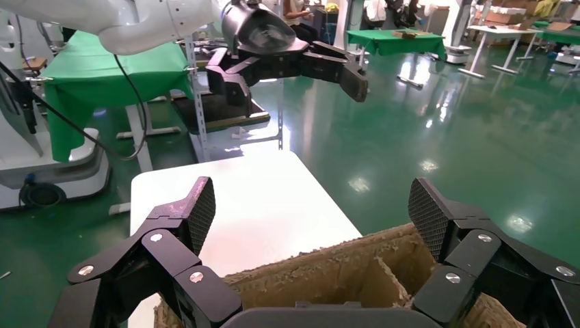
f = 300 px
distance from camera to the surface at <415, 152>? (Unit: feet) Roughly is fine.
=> 8
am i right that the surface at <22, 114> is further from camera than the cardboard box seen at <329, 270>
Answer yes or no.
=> yes
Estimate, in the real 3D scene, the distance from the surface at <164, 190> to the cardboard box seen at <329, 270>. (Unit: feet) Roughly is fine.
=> 2
